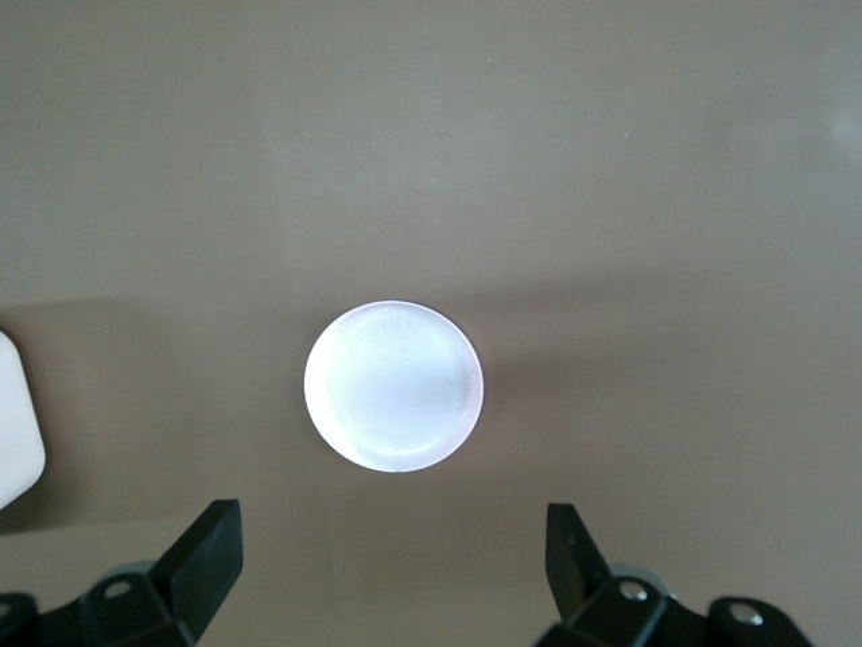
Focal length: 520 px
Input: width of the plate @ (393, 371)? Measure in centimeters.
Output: approx. 19 centimeters
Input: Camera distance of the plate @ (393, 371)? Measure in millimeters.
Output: approx. 551 millimeters
